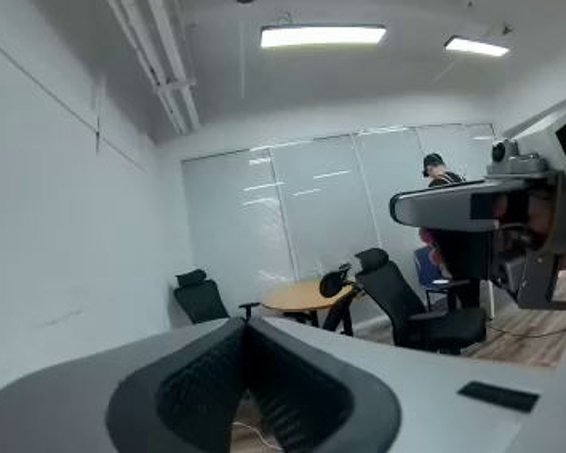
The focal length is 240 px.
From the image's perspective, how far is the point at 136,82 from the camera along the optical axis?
6.283ft

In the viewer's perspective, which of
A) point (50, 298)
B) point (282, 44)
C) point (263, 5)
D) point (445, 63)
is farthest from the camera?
point (445, 63)

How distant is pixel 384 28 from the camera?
168.7 centimetres

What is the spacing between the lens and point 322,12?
2.077 meters

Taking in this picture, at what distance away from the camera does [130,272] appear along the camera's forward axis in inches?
57.81

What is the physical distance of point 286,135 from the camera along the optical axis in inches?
107.55

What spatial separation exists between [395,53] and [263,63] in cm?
209.2

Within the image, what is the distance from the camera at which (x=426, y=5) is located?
209.9cm

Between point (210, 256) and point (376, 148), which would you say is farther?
point (376, 148)

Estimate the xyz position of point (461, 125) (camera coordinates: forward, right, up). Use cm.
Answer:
(329.2, 290.9, 152.0)

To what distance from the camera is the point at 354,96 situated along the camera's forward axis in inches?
115.94

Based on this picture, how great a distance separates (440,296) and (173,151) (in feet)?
12.339

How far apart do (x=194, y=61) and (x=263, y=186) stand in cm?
175.3

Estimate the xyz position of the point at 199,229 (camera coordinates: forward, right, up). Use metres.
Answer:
(2.496, -0.900, -0.044)

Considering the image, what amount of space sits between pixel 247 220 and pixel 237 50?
2.036 m

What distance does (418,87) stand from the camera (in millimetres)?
3185

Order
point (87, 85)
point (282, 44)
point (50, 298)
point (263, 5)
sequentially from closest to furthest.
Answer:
point (50, 298)
point (87, 85)
point (282, 44)
point (263, 5)

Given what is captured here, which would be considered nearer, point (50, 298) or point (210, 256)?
point (50, 298)

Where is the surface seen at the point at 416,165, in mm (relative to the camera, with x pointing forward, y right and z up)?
(3015, 1801, 773)

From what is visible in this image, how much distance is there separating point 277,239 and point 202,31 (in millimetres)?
2430

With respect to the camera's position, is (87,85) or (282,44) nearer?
(87,85)

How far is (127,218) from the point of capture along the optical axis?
5.034 ft

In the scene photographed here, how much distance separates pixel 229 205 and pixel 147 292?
1244 mm
